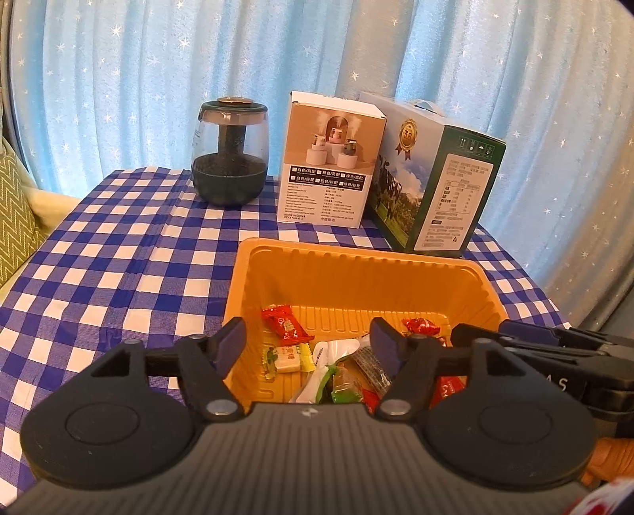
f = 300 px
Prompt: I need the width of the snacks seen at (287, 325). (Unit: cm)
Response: Probably around 2.4 centimeters.

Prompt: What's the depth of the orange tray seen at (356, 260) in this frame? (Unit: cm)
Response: Around 28.9 centimeters.

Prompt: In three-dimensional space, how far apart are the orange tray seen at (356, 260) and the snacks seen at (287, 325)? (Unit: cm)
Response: That's roughly 9.3 centimeters.

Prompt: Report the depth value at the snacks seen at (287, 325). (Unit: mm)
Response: Roughly 265 millimeters from the viewpoint.

